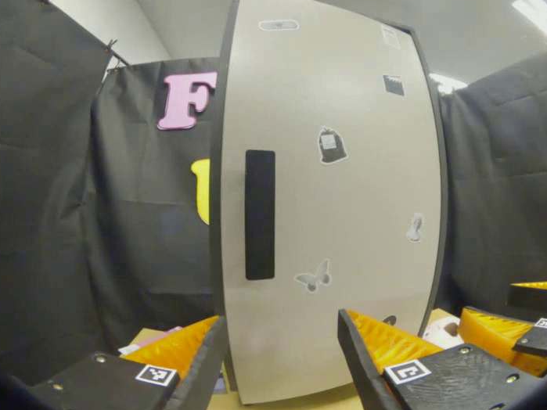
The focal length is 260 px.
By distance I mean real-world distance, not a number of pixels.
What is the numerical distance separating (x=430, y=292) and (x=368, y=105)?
400 millimetres

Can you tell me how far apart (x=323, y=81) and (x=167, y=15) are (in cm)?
268.4

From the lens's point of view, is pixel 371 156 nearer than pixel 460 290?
Yes

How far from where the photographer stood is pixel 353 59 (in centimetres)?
35.9

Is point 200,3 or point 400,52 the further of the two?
point 200,3

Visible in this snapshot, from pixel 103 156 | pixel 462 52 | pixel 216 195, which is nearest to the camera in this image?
pixel 216 195

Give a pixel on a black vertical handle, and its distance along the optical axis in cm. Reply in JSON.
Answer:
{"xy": [260, 214], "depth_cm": 33.9}

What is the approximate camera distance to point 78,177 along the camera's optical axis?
2.685ft

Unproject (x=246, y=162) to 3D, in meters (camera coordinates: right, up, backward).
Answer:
(-0.037, 0.066, -0.337)

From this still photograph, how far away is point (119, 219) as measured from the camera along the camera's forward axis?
0.872 metres

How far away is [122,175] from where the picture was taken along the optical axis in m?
0.902

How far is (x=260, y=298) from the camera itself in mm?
342

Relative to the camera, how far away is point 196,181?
3.210 ft

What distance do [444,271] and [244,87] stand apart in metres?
1.196

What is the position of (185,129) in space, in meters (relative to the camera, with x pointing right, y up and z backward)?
(-0.390, 0.369, -1.001)

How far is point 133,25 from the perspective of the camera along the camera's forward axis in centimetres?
147.4

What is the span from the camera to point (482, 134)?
91.0 cm

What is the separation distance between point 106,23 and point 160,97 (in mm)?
1241
